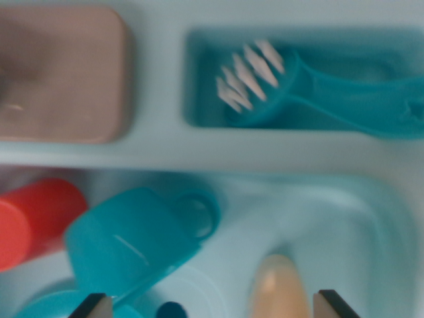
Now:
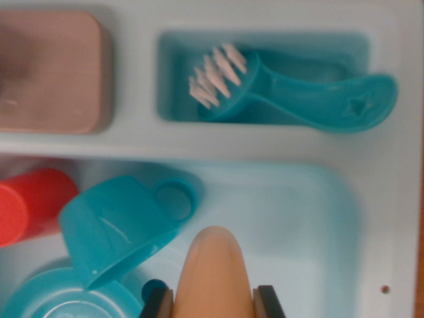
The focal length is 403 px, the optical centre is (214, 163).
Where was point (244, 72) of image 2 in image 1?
[282, 72]
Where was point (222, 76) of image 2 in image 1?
[256, 76]
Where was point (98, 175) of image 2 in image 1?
[108, 186]
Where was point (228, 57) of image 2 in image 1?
[264, 55]
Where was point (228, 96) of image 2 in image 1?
[263, 98]
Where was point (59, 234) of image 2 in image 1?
[64, 252]
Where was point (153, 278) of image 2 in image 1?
[169, 300]
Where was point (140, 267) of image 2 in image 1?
[153, 288]
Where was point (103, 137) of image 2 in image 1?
[120, 145]
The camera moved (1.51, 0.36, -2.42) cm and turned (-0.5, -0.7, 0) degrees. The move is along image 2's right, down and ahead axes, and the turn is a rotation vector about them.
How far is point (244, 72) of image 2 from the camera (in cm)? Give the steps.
Same point in image 1: (282, 72)
Lens distortion: small
Without the rotation = (282, 72) rotated by (0.5, 0.7, 0) degrees = (287, 68)
Disparity in x = 287 − 244 = 43 px
Pixels from centre = 287 − 214 = 73 px
Depth = (focal length × move right − pixels from centre × move ahead) ÷ disparity = (403 × 1.51 − 73 × (-2.42)) ÷ 43 = (608.53 − (-176.66)) ÷ 43 = 785.19 ÷ 43 = 18.3 cm
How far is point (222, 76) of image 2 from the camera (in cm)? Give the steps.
Same point in image 1: (256, 76)
Lens distortion: small
Without the rotation = (256, 76) rotated by (0.5, 0.7, 0) degrees = (261, 72)
Disparity in x = 261 − 222 = 39 px
Pixels from centre = 261 − 214 = 47 px
Depth = (focal length × move right − pixels from centre × move ahead) ÷ disparity = (403 × 1.51 − 47 × (-2.42)) ÷ 39 = (608.53 − (-113.74)) ÷ 39 = 722.27 ÷ 39 = 18.5 cm
